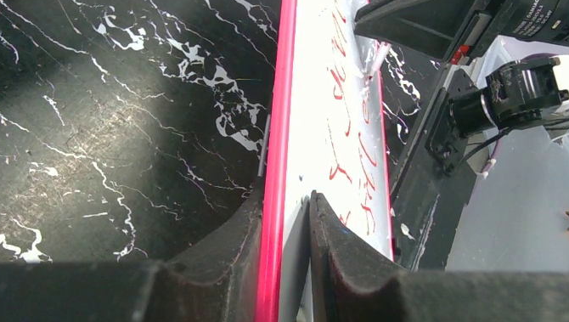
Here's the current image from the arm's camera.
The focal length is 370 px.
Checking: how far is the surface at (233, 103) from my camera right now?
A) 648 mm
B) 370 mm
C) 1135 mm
B) 370 mm
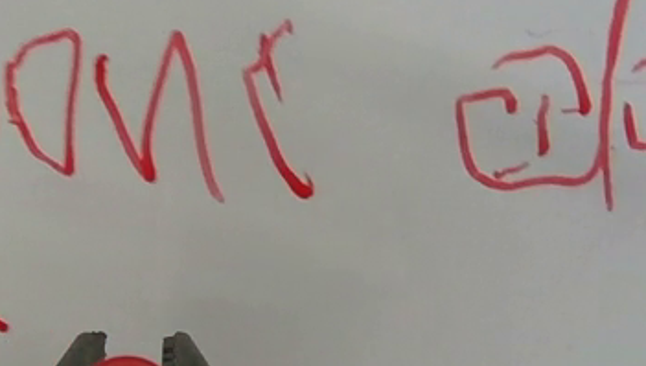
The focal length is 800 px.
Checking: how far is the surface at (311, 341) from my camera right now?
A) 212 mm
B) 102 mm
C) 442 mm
A) 212 mm
